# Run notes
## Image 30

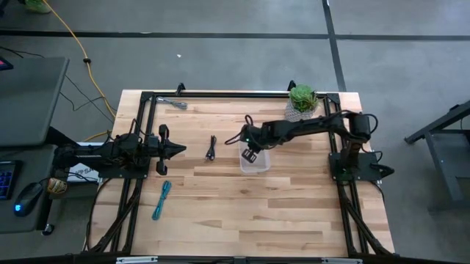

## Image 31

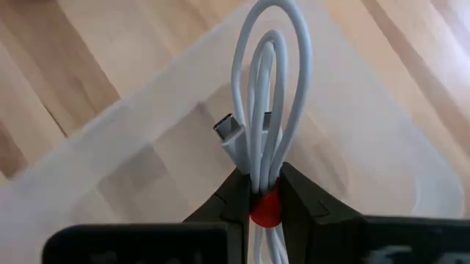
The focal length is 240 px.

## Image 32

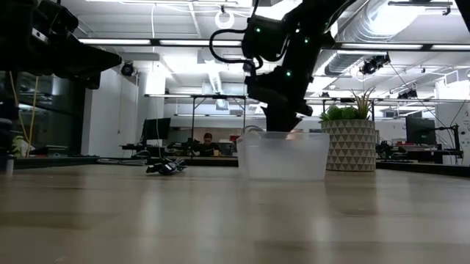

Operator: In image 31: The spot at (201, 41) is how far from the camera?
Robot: 14.7 cm
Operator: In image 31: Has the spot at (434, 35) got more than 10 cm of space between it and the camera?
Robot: yes
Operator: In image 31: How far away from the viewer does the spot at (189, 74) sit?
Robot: 14.6 cm
